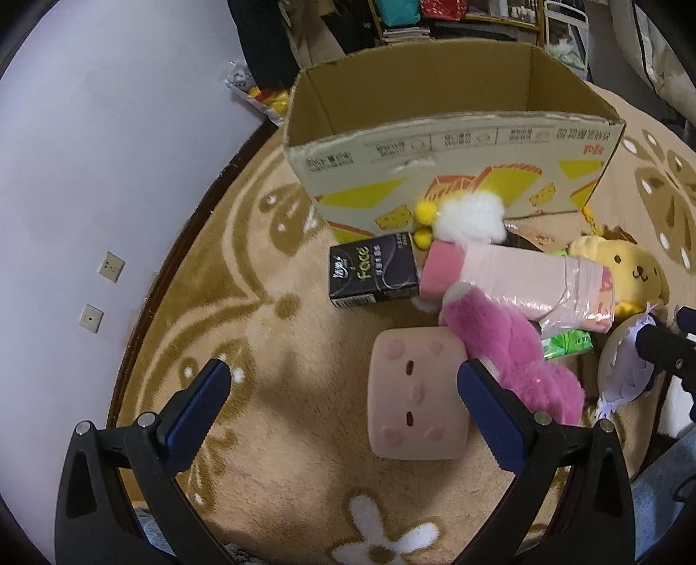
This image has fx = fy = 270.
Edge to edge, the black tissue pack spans 6.4 cm.
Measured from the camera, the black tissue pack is 19.0 cm away.
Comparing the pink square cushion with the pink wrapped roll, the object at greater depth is the pink wrapped roll.
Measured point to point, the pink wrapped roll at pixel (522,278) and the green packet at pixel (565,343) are 5.4 cm apart.
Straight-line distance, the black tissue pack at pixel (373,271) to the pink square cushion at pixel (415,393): 9.5 cm.
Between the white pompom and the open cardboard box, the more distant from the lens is the white pompom.
